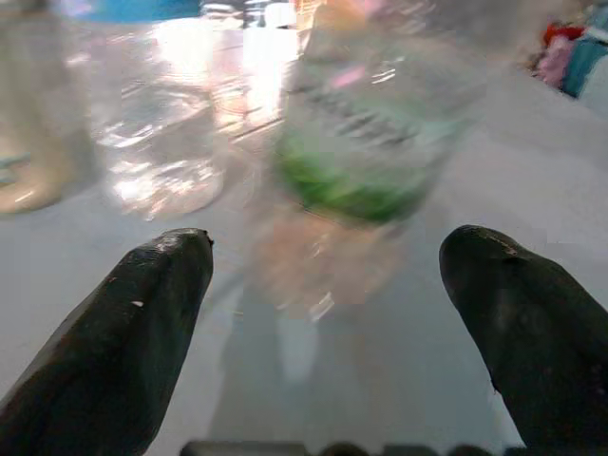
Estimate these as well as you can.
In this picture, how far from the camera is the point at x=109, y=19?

14.0 centimeters.

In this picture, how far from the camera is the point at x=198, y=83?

17.1 centimeters.

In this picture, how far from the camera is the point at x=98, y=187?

21.5 centimeters.

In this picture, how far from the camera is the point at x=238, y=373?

13.5 centimeters.

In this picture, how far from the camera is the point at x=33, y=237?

18.0 centimeters.

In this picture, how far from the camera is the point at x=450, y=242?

10.1 centimeters.

